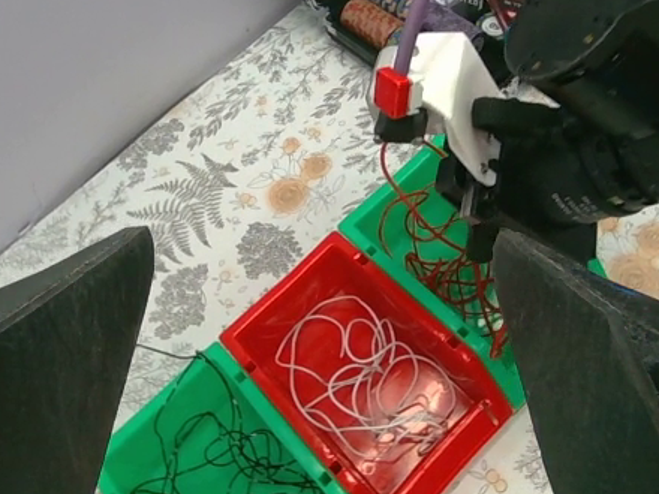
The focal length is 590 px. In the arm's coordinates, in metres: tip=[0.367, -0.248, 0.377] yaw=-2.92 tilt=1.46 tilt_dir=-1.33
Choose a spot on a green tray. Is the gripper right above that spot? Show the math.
Green tray: pixel (135, 460)
Spot straight below the gripper: (392, 454)
Offset right in the image ≈ -0.178 m
Offset up in the image ≈ -0.010 m
Image right, in the arm's axes = (cos(yaw), sin(yaw)) = (cos(-2.92), sin(-2.92)) = (-0.976, -0.220)
Image up, in the arm's axes = (-sin(yaw), cos(yaw)) = (0.220, -0.976)
Move = offset right × image right + offset up × image up = -0.178 × (-0.976, -0.220) + (-0.010) × (0.220, -0.976) = (0.172, 0.049) m
Target = tip + move = (0.367, -0.248) + (0.172, 0.049) = (0.539, -0.199) m
Length of the move = √(0.172² + 0.049²) = 0.179 m
Lined up (within 0.02 m)? 0.179 ≥ 0.02, so no
